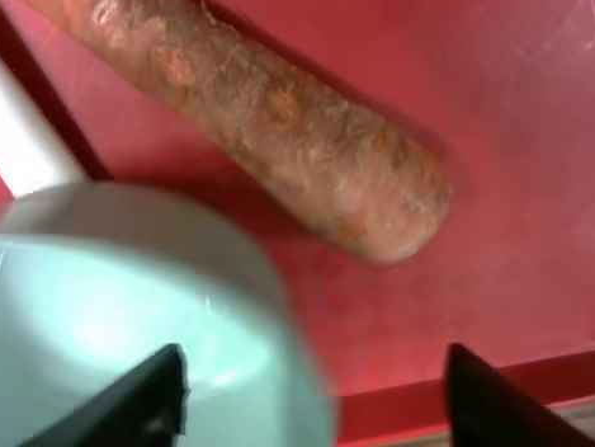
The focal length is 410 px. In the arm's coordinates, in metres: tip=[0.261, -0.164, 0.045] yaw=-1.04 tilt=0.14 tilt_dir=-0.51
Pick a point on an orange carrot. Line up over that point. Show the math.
Orange carrot: pixel (279, 117)
Going straight down, the gripper lands at: (296, 257)
Gap right in the image ≈ -0.005 m
Gap up in the image ≈ 0.053 m
Image right, in the arm's axes = (cos(yaw), sin(yaw)) = (cos(-1.04), sin(-1.04)) = (0.506, -0.862)
Image up, in the arm's axes = (-sin(yaw), cos(yaw)) = (0.862, 0.506)
Move = gap right × image right + gap up × image up = -0.005 × (0.506, -0.862) + 0.053 × (0.862, 0.506) = (0.043, 0.031) m
Goal = tip + move = (0.261, -0.164) + (0.043, 0.031) = (0.304, -0.133) m
Distance to move = √(0.043² + 0.031²) = 0.053 m
Lined up already (within 0.02 m)? 0.053 ≥ 0.02, so no
